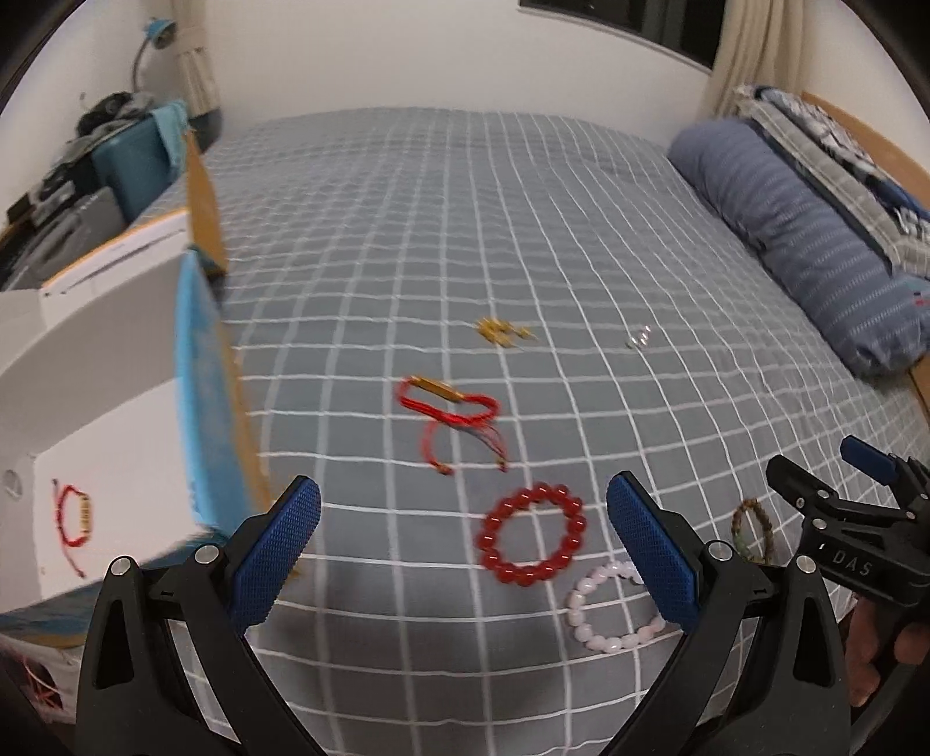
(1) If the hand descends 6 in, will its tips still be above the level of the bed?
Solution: no
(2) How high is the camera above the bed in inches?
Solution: about 8.8 in
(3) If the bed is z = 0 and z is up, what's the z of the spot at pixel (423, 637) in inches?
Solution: about 0.0 in
